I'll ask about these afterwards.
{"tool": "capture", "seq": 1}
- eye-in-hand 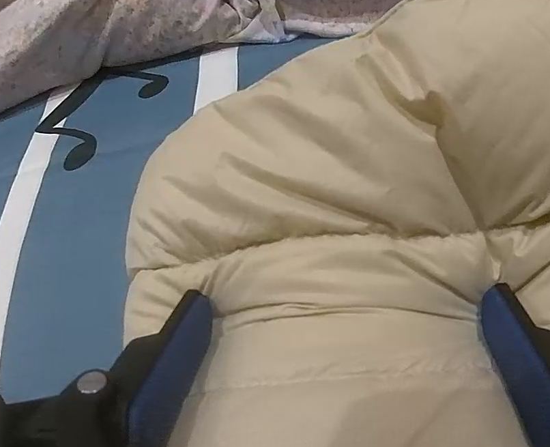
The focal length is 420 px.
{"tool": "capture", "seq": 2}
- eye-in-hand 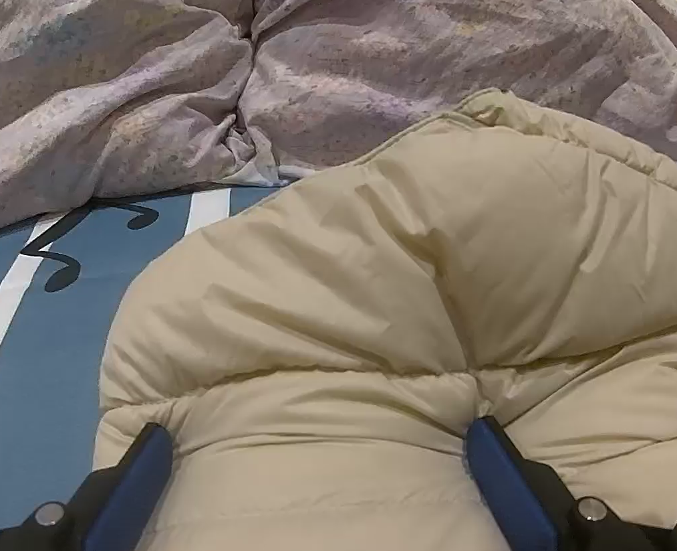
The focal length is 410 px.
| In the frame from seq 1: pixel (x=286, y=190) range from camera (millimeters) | 113 |
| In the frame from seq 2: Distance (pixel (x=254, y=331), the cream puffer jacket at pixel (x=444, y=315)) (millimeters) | 48 |
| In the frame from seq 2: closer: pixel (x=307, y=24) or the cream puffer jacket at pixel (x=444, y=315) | cream puffer jacket at pixel (x=444, y=315) |
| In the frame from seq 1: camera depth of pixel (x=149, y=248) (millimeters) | 133 |
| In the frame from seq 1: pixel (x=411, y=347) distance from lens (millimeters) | 97 |
